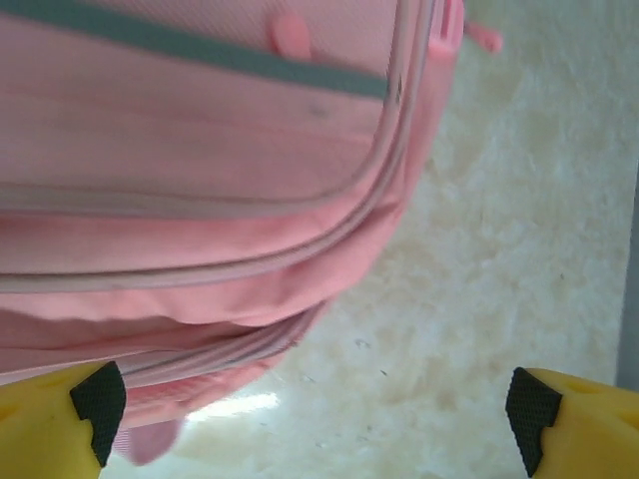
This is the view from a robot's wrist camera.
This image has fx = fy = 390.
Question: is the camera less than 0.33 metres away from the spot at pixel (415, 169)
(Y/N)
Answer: Y

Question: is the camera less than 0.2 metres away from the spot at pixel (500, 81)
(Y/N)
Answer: N

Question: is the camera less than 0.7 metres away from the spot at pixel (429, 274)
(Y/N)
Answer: Y

